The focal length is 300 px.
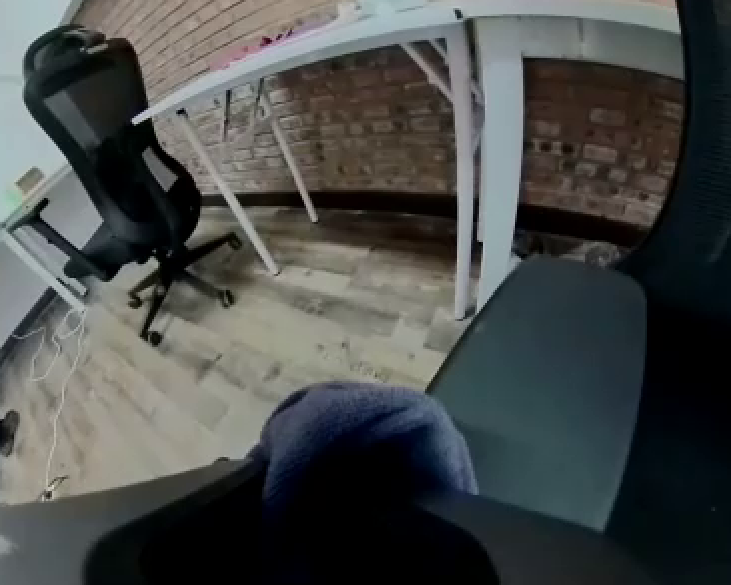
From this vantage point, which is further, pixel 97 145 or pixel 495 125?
pixel 97 145

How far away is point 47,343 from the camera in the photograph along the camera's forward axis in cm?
128.3

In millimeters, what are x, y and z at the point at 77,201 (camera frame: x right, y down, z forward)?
(-2192, -787, 1675)

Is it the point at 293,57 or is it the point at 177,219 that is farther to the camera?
the point at 177,219

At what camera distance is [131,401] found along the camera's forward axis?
0.898 metres

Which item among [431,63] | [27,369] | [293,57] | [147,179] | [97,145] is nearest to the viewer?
[293,57]

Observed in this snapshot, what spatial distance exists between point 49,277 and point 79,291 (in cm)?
33.9

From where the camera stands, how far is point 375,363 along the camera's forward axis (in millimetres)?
856

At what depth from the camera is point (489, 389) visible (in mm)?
122

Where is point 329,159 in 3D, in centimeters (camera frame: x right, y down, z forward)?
(-13.7, -56.3, 123.1)

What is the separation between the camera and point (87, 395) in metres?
0.950

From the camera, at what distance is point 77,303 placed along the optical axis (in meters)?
1.367

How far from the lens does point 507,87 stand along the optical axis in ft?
1.152

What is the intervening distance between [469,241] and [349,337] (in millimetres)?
452

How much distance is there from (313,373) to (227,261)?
80.1 centimetres

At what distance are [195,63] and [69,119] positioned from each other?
76.6cm

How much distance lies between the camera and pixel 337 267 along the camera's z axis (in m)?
1.155
